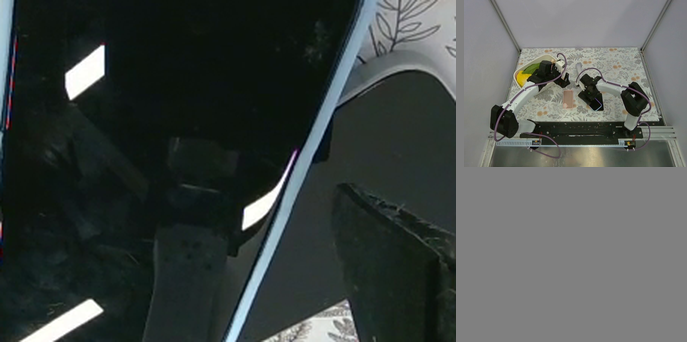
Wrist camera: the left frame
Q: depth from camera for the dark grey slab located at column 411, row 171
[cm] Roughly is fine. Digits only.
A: 17
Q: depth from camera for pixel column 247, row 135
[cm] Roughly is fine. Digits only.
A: 14
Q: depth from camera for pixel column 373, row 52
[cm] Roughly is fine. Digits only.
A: 15
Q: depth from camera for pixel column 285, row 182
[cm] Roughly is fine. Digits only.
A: 15
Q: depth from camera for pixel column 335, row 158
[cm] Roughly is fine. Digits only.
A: 16
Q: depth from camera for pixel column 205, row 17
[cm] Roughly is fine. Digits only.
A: 12
